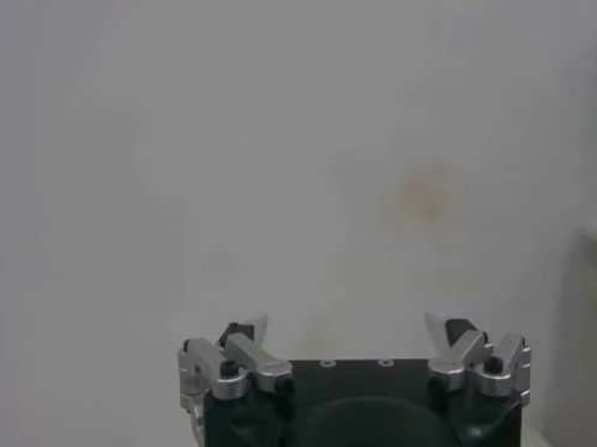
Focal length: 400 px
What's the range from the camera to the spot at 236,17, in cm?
47.8 centimetres
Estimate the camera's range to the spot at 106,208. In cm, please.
48.9 centimetres
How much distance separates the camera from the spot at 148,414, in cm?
50.8 centimetres
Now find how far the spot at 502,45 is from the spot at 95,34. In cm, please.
48.4 centimetres
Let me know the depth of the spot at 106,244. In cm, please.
49.4 centimetres
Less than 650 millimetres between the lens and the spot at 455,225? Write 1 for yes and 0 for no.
1
